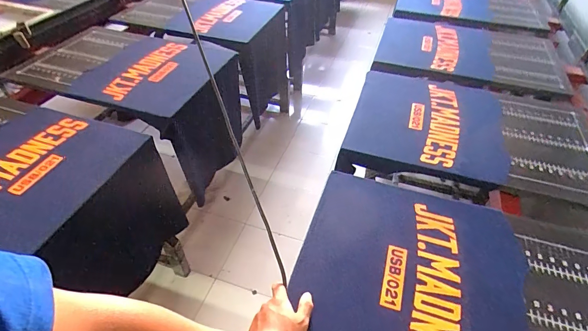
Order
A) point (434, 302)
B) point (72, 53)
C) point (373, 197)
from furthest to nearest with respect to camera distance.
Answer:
1. point (72, 53)
2. point (373, 197)
3. point (434, 302)

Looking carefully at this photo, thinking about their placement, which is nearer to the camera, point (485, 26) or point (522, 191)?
point (522, 191)

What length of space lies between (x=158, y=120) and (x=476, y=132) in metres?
0.924

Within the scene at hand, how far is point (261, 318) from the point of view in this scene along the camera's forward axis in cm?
51.7

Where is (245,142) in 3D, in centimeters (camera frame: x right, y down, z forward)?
(-35.4, -16.7, 252.4)

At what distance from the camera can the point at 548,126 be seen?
93.4cm

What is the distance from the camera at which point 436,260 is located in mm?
621

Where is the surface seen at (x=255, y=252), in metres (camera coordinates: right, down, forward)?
(-0.186, 0.422, 1.675)

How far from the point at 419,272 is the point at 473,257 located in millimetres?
112

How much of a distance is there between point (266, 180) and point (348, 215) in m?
1.377

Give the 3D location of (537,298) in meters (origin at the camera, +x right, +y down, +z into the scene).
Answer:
(0.403, 0.221, 0.572)

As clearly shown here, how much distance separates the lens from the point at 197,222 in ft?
6.036

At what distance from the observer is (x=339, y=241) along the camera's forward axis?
631mm

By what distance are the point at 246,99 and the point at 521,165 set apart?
2.218 m

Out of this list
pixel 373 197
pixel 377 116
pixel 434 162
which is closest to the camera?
pixel 373 197

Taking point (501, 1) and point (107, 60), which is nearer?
point (107, 60)

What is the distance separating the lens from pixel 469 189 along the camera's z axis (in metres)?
0.799

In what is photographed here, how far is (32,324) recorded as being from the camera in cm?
23.8

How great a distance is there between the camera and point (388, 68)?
47.68 inches

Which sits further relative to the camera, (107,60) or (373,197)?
(107,60)

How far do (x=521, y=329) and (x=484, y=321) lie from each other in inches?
2.13

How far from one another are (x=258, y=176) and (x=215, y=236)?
0.417 metres

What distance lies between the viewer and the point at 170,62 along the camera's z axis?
3.944ft
